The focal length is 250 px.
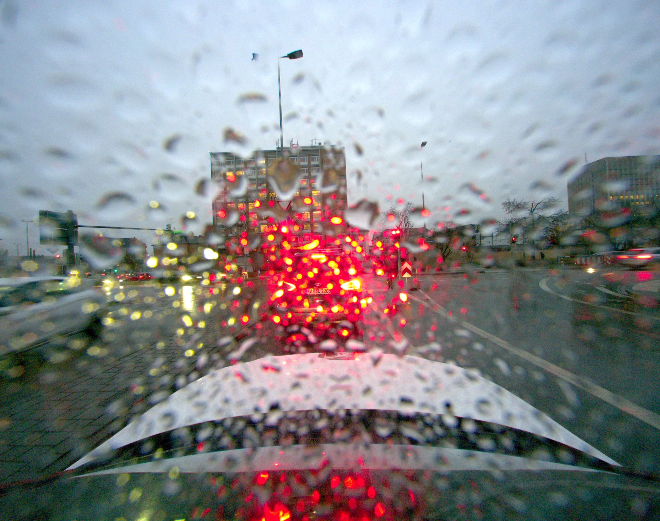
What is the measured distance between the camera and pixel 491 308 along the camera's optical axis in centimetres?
725

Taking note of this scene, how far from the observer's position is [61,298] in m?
4.76

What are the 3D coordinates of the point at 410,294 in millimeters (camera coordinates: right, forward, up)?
(3193, 10425, -1469)

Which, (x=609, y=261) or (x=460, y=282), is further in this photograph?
(x=609, y=261)

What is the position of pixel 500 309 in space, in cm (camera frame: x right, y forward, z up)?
(475, 705, -142)

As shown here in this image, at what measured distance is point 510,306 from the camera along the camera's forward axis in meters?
7.46

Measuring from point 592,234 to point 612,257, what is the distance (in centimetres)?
4698

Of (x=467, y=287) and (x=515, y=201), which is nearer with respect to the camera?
(x=467, y=287)

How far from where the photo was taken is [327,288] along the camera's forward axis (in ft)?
15.9

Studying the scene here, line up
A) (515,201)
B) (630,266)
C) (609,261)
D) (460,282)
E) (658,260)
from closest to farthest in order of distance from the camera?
1. (460,282)
2. (658,260)
3. (630,266)
4. (609,261)
5. (515,201)

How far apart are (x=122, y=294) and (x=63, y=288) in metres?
1.26

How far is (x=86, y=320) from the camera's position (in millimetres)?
5337

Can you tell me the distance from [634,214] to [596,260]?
47941mm

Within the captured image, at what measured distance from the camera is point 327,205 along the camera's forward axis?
13000 millimetres

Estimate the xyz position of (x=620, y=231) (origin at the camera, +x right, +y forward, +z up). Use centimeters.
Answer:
(5163, 4455, 495)

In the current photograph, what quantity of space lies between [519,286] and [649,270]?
1046 centimetres

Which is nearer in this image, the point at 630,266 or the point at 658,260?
the point at 658,260

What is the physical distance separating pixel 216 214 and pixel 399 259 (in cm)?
7865

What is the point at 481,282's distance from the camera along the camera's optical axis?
44.5ft

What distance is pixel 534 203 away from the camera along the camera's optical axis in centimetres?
4620

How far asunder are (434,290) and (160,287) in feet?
191

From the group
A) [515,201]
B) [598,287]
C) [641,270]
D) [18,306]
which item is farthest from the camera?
[515,201]

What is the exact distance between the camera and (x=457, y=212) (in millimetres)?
11630
